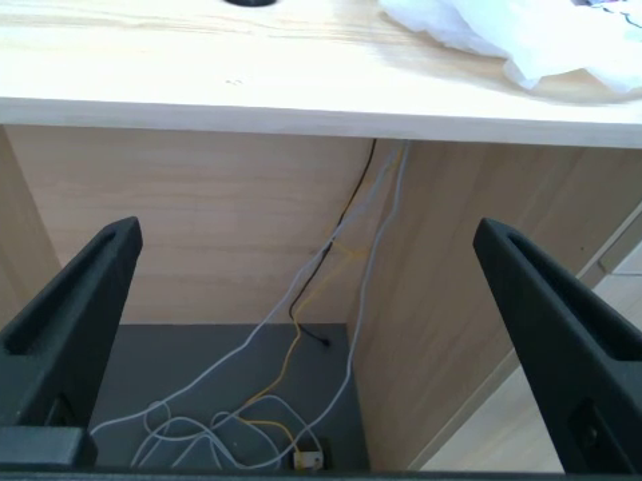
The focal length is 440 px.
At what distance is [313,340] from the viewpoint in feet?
3.75

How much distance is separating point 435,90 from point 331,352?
914 millimetres

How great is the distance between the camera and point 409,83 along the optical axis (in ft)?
1.00

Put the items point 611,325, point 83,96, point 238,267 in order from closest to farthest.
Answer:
point 611,325
point 83,96
point 238,267

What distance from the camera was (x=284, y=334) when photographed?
1140mm

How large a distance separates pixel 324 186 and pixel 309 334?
45.7 cm

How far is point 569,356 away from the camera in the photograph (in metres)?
0.10

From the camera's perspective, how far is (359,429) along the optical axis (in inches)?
40.74

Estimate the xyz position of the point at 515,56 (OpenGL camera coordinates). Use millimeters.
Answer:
(124, 118, -297)

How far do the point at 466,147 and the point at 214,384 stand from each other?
30.48 inches

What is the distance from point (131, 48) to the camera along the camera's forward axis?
28.4cm

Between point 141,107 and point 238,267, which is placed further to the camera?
point 238,267

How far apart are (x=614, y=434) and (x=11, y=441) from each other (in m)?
0.10

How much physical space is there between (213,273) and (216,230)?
142 millimetres

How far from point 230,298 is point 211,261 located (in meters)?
0.14

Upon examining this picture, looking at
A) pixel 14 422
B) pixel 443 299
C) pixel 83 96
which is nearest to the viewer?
pixel 14 422

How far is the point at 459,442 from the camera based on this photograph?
26.78 inches

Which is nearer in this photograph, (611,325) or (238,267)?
(611,325)

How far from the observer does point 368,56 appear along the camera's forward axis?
320 mm

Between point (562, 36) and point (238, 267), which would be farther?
point (238, 267)

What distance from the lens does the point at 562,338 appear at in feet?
0.32

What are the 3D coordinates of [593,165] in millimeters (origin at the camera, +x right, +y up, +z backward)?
(242, 68, -420)

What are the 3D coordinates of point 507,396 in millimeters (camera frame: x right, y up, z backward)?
(232, -196, -573)
